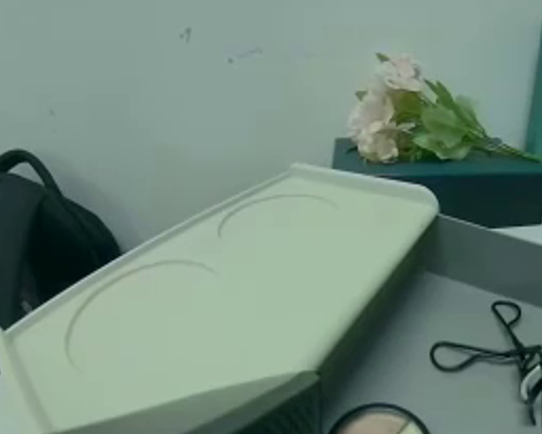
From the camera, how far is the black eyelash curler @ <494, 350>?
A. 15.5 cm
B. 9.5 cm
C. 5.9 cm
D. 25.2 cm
A. 15.5 cm
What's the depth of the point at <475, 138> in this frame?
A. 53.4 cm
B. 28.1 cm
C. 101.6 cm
B. 28.1 cm
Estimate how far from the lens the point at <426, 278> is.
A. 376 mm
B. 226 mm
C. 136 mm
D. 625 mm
B. 226 mm
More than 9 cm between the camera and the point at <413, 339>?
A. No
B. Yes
B. Yes
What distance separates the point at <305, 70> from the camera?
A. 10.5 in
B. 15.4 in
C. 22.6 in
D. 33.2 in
B. 15.4 in
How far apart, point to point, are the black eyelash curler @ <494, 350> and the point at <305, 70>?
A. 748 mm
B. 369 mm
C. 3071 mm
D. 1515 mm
B. 369 mm
